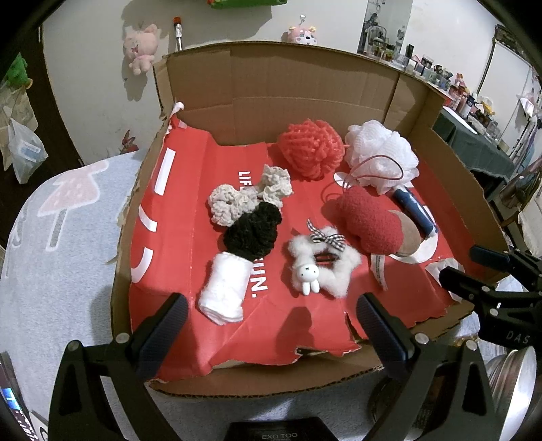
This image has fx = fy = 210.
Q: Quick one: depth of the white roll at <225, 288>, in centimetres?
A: 13.2 centimetres
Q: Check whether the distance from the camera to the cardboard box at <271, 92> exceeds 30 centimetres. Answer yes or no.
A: no
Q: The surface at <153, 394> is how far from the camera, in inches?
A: 4.0 inches
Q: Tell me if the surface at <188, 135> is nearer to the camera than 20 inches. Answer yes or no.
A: yes
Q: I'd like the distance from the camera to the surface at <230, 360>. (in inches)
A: 4.7 inches
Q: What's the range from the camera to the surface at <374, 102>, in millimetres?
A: 214 millimetres
